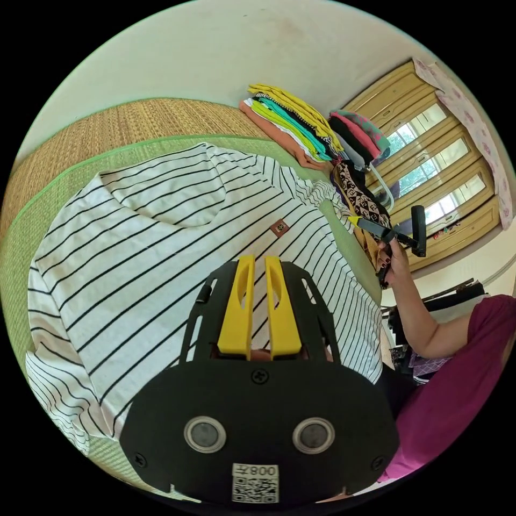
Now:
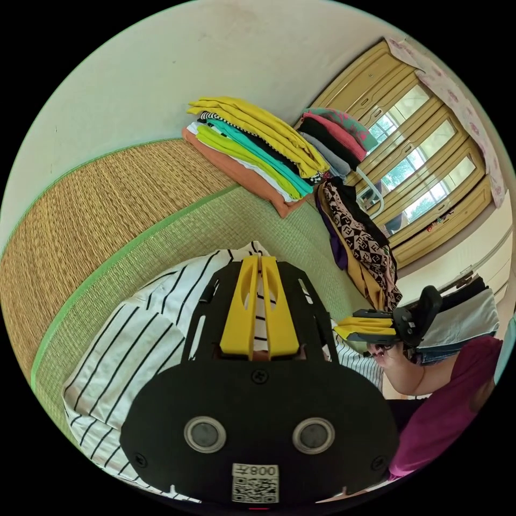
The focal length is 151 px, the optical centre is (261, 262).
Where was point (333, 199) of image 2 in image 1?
[343, 171]
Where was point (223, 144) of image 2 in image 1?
[268, 113]
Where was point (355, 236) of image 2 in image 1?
[357, 197]
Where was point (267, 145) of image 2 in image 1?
[298, 117]
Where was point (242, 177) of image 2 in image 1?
[277, 136]
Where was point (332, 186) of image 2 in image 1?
[344, 164]
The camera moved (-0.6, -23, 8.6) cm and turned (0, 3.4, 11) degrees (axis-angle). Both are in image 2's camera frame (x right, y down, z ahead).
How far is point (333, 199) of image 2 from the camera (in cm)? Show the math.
In image 1: (343, 171)
Lens distortion: too large to triangulate
Depth ~ 44.7 cm
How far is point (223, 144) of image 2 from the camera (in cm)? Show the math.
In image 1: (268, 113)
Lens distortion: too large to triangulate
Depth ~ 28.0 cm
